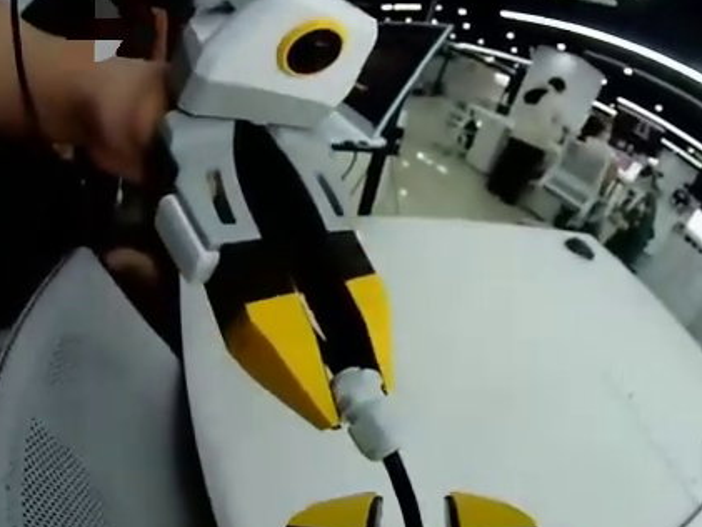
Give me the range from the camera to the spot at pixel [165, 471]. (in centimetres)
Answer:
22.8 centimetres
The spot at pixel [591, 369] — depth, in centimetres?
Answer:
44.8 centimetres
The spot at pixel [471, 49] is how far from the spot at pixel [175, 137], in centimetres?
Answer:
623.4 centimetres
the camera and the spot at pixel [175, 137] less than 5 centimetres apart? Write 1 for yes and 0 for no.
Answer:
0
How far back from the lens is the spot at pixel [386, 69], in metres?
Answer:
0.596 metres
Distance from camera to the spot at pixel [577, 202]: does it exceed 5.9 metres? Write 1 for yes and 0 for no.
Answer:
0
